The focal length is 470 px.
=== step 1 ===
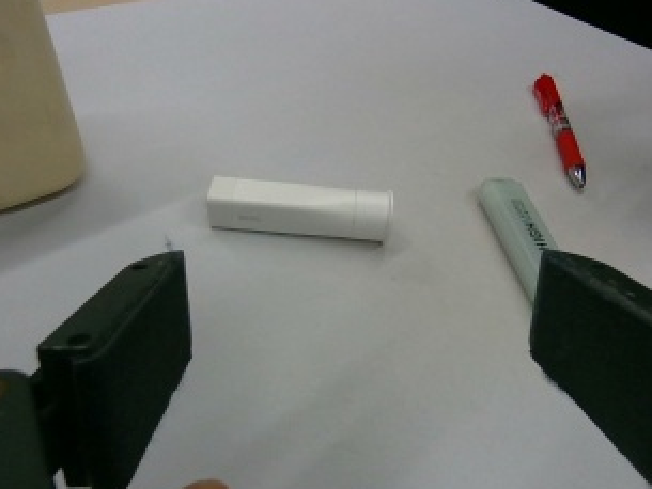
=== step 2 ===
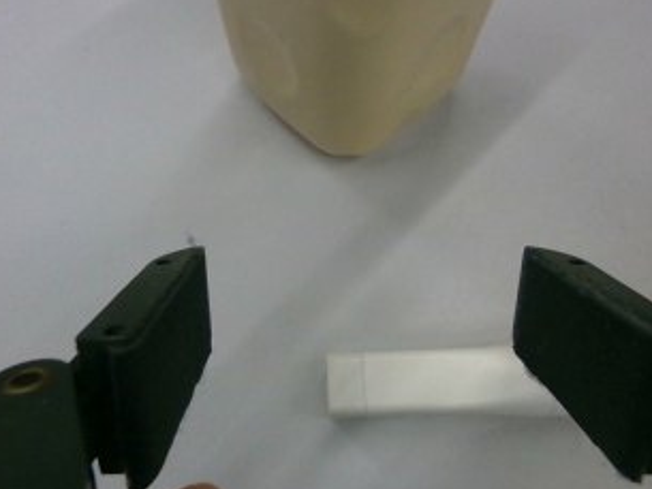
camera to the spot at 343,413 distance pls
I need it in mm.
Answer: The camera is 145 mm from the spot at 343,413.
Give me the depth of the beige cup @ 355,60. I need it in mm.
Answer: Depth: 142 mm.
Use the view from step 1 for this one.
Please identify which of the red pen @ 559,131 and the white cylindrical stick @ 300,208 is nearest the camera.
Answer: The white cylindrical stick is the nearer one.
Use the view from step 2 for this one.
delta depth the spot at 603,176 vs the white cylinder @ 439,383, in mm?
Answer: by 54 mm
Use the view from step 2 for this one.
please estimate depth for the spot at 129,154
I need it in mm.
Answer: Looks like 204 mm.
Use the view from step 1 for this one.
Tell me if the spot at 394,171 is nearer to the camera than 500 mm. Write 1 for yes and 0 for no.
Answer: 1
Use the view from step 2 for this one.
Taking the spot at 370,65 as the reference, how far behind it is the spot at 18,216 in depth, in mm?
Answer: 48 mm.
